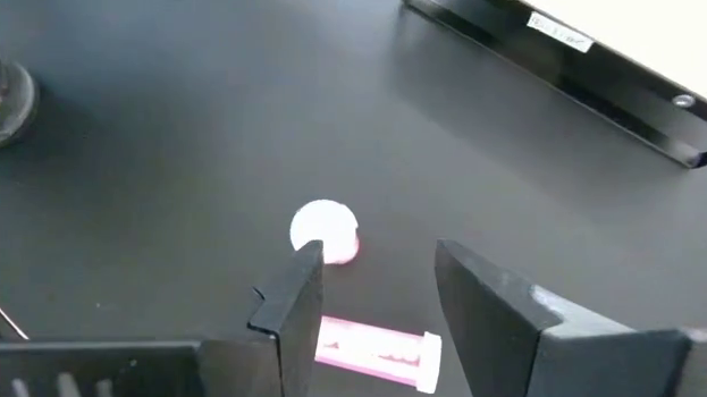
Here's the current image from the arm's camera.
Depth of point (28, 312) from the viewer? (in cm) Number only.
22.7
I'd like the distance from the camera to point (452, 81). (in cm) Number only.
23.3
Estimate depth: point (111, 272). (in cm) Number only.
22.5
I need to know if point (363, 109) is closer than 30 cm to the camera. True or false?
True.
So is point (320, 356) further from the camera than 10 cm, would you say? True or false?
True.
